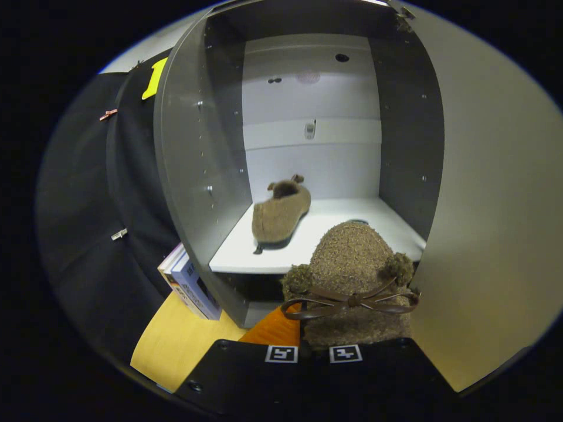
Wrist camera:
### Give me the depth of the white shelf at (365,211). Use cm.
Seen from the camera, the white shelf at (365,211) lies at a depth of 40 cm.

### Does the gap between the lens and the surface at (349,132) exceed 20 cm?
Yes

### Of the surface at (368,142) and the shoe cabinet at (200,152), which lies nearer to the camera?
In this photo, of the surface at (368,142) and the shoe cabinet at (200,152), the one closer to the camera is the shoe cabinet at (200,152).

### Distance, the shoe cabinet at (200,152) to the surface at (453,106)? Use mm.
distance from the shoe cabinet at (200,152) to the surface at (453,106) is roughly 352 mm

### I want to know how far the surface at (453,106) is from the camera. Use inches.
The depth of the surface at (453,106) is 5 in.

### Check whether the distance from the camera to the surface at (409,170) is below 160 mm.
No

